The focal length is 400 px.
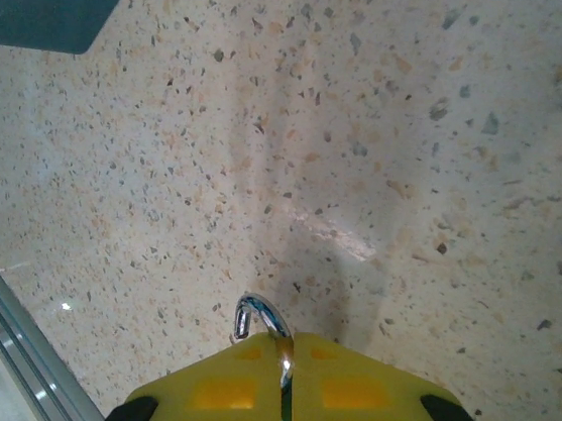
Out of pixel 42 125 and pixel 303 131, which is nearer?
pixel 303 131

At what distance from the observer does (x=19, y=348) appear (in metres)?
0.276

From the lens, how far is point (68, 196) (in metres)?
0.185

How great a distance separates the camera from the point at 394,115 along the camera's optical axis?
8.2 centimetres

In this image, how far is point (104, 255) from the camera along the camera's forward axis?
0.172m

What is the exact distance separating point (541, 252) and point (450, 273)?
0.055ft

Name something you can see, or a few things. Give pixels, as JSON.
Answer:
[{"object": "padlock", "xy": [257, 314]}]

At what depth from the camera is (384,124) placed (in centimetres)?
8.4

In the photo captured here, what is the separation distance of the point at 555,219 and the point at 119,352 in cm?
17.7

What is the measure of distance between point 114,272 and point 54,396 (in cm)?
13.9

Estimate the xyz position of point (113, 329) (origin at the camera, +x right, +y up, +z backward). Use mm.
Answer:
(-77, -54, -180)

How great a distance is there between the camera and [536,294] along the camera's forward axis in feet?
0.236

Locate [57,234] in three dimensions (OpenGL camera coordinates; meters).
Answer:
(-0.114, -0.012, -0.200)

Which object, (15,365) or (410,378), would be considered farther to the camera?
(15,365)

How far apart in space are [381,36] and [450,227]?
1.63 inches

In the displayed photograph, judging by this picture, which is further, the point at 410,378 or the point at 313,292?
the point at 313,292

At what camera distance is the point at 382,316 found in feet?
0.303

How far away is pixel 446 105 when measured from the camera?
7.5cm
